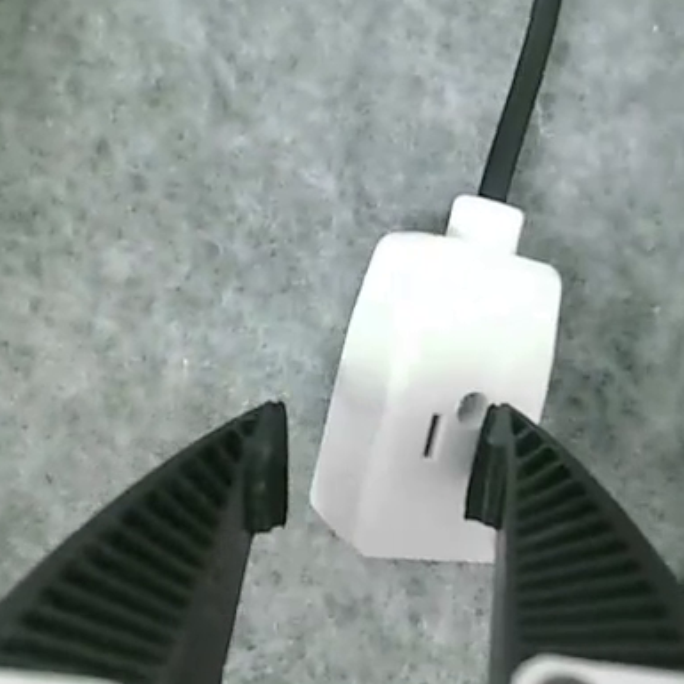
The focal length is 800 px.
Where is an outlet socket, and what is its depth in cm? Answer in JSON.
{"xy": [437, 356], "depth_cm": 12.5}
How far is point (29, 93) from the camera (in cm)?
14.1
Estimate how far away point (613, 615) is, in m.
0.086
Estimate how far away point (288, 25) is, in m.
0.139
